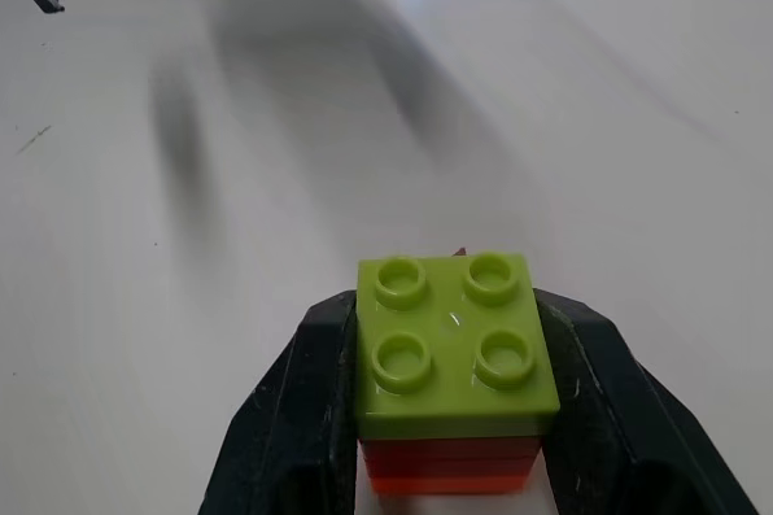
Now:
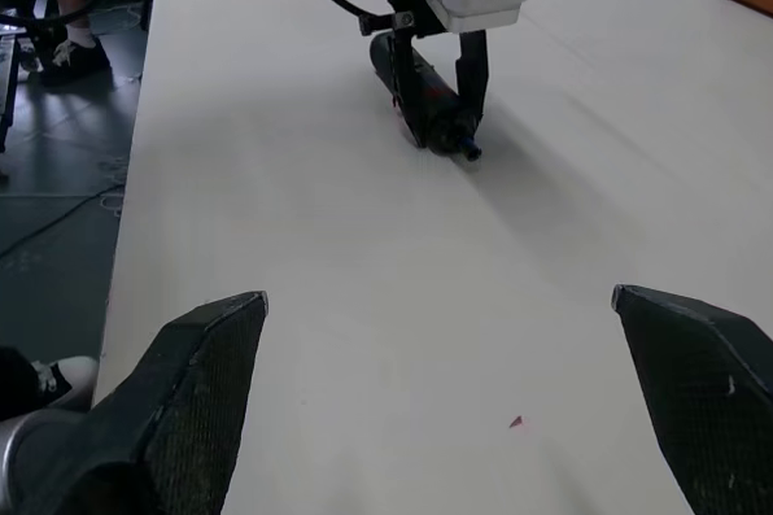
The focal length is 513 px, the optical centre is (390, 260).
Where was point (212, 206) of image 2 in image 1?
[68, 28]
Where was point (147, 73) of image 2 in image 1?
out of view
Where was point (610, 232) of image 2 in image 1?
[602, 35]
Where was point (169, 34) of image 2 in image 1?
out of view
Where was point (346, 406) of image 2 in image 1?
[211, 258]
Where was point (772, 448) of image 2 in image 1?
on the gripper
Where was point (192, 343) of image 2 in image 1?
on the gripper
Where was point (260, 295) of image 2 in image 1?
on the gripper
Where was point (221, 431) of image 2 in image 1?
on the gripper
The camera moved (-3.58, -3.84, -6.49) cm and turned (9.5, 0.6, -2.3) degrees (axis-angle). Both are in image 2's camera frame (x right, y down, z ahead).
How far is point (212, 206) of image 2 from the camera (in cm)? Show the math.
In image 1: (68, 28)
Lens distortion: small
With the camera's turn undone = (68, 28) rotated by (-9.5, -0.6, 2.3) degrees = (87, 111)
Disparity in x = 87 − 212 = -125 px
Pixels from centre = 87 − 390 = -303 px
Depth = (focal length × move right − pixels from centre × move ahead) / disparity = (513 × (-3.58) − (-303) × (-6.49)) / (-125) = (-1836.54 − 1966.47) / (-125) = -3803.01 / (-125) = 30.4 cm
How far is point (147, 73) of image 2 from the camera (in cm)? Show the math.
In image 1: out of view, so can't triangulate
Estimated depth ≈ 42.0 cm
